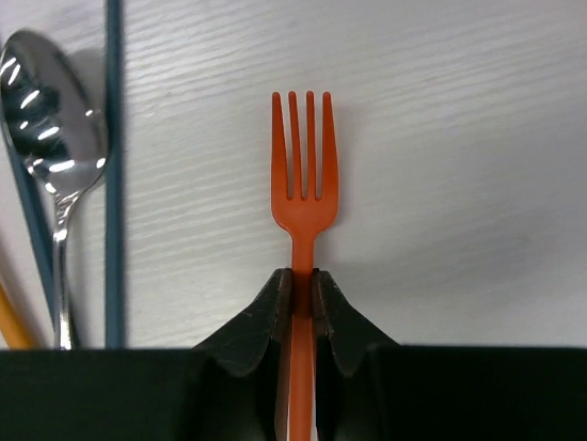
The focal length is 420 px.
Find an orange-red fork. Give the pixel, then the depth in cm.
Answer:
[304,215], 14.0 cm

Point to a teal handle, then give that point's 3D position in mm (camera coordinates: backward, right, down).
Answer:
[113,159], at (-150, -64, -22)

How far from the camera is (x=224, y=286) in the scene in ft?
0.53

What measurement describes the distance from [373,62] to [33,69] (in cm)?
10.5

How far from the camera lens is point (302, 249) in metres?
0.14

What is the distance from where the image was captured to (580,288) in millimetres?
153

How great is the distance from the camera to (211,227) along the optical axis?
0.15 metres

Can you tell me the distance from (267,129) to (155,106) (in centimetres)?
4.0

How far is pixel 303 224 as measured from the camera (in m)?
0.14

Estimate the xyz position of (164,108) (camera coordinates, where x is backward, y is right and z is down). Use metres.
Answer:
(-0.146, -0.044, -0.039)

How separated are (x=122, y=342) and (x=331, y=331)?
11.2cm

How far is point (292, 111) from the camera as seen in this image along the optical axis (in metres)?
0.14

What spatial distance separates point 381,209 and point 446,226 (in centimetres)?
2.4

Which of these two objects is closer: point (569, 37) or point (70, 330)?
point (569, 37)

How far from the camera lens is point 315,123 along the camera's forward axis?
0.14m

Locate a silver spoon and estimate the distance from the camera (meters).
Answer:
(49,115), 0.132 meters

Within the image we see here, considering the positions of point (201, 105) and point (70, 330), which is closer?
point (201, 105)

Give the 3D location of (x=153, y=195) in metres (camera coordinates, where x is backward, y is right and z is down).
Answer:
(-0.153, -0.051, -0.009)

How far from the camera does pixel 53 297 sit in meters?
0.16
